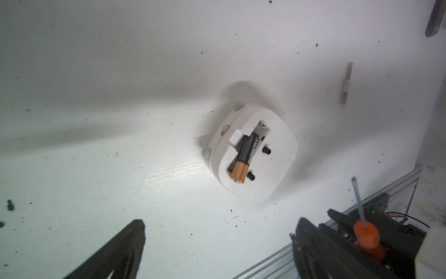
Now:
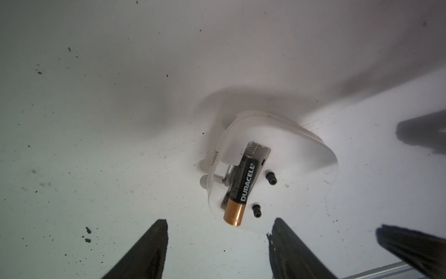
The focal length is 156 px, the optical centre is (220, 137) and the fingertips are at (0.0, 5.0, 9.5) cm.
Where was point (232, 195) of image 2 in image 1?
[241, 159]
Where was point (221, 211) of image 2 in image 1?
[226, 174]
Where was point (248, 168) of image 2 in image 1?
[254, 140]
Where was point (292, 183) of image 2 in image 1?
[274, 158]
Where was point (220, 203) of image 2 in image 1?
[227, 166]
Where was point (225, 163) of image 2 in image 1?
[241, 131]
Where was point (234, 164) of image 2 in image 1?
[246, 135]
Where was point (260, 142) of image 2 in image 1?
[266, 122]
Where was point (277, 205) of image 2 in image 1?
[263, 173]
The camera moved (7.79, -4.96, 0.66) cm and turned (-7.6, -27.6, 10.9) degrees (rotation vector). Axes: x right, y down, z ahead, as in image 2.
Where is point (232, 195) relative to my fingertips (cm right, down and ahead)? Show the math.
Same point in image 1: (241, 159)
Lens distortion: small
Without the rotation = (241, 159) rotated by (7.6, 27.6, -10.9) degrees = (332, 127)
Parallax in x = 332 - 232 = 100 px
Pixels from centre = 332 - 220 = 112 px
Depth = (focal length * move right - pixels from centre * move ahead) / parallax = (156 * 7.79 - 112 * 0.66) / 100 = (1215.24 - 73.92) / 100 = 1141.32 / 100 = 11.4 cm
Right of the camera ~ 0.9 cm
Down from the camera ~ 4.0 cm
Offset = (right, down, depth) - fingertips = (0.9, 4.0, 11.4) - (0.0, 5.0, 9.5) = (0.9, -1.0, 1.9) cm
Between the fingers? no
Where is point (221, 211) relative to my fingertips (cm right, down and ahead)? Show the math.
Same point in image 1: (226, 174)
Lens distortion: small
Without the rotation = (226, 174) rotated by (7.6, 27.6, -10.9) degrees = (314, 147)
Parallax in x = 314 - 221 = 93 px
Pixels from centre = 314 - 220 = 94 px
Depth = (focal length * move right - pixels from centre * move ahead) / parallax = (156 * 7.79 - 94 * 0.66) / 93 = (1215.24 - 62.04) / 93 = 1153.2 / 93 = 12.4 cm
Right of the camera ~ 0.0 cm
Down from the camera ~ 5.5 cm
Offset = (right, down, depth) - fingertips = (0.0, 5.5, 12.4) - (0.0, 5.0, 9.5) = (0.0, 0.5, 2.9) cm
Between the fingers? no
